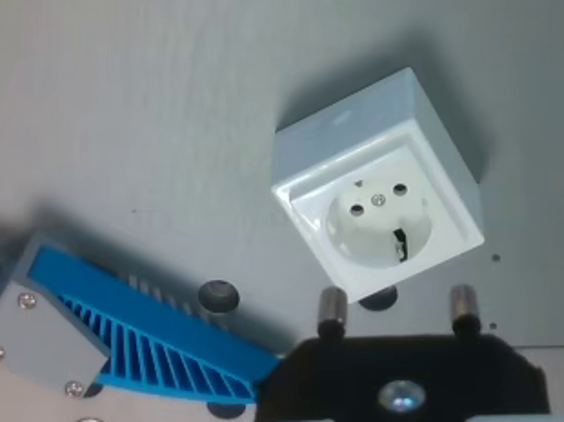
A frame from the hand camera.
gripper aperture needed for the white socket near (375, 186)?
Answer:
Around 68mm across.
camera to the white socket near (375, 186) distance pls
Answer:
421mm, roughly.
